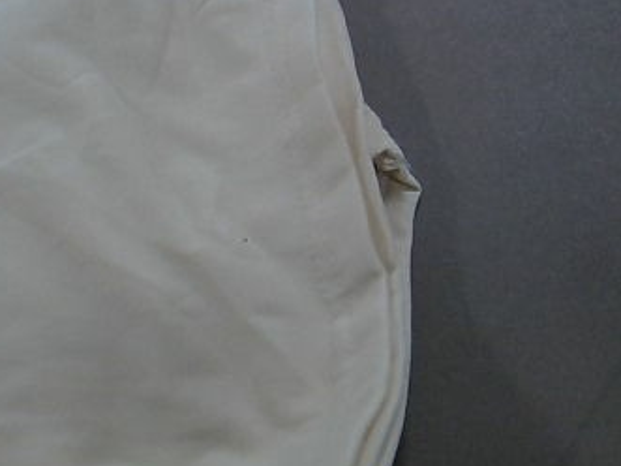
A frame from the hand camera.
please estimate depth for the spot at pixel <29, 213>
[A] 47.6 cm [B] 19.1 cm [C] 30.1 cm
C
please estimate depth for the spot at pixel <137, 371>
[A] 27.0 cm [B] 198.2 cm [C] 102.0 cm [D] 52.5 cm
A
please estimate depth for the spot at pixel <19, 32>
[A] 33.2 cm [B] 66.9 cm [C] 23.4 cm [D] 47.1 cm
A
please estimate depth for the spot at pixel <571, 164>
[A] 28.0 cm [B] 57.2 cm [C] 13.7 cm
A
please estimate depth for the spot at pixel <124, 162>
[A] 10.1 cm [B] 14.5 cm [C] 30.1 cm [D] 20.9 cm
C
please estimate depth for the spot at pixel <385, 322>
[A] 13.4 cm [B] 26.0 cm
B
